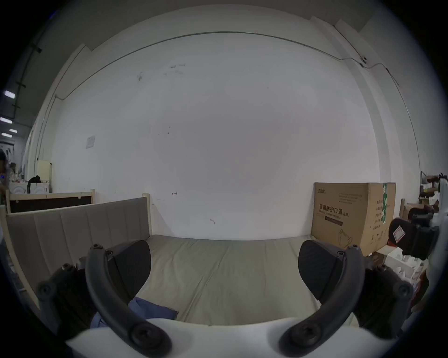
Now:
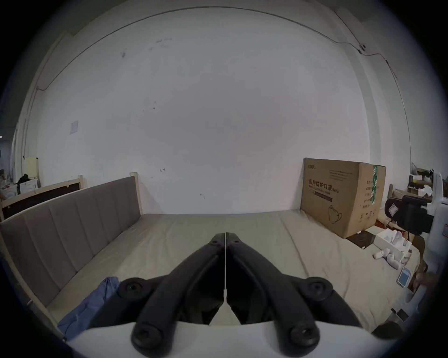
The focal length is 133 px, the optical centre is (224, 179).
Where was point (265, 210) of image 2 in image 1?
[275, 236]
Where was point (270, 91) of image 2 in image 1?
[279, 117]
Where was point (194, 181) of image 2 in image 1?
[205, 206]
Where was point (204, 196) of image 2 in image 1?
[214, 222]
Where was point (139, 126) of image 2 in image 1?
[153, 150]
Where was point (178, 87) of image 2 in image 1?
[191, 114]
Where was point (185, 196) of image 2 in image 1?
[195, 220]
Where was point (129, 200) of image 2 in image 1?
[140, 220]
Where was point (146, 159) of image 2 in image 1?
[159, 182]
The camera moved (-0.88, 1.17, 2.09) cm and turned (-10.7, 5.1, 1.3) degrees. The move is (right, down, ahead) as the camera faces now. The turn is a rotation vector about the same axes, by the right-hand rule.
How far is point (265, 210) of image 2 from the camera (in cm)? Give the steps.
In image 1: (275, 236)
Lens distortion: too large to triangulate
Depth by eye ~ 115.0 cm
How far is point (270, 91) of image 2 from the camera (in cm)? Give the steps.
In image 1: (279, 117)
Lens distortion: too large to triangulate
Depth by eye ~ 97.3 cm
